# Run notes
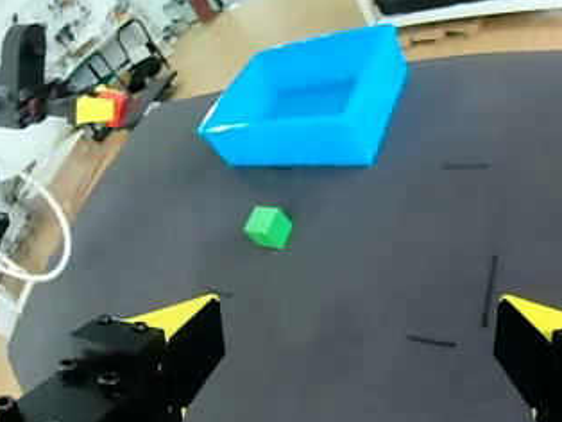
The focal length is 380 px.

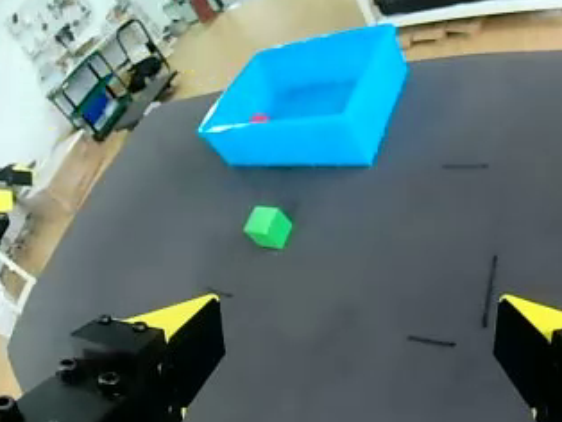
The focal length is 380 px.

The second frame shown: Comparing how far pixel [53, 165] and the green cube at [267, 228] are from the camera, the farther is pixel [53, 165].
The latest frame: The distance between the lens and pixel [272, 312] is 13 inches.
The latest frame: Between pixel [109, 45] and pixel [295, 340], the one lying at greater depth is pixel [109, 45].
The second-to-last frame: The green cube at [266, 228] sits 14 inches from the camera.
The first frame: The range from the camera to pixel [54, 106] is 13 inches.
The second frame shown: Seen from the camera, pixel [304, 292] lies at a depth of 13 inches.
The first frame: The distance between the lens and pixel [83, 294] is 22 inches.
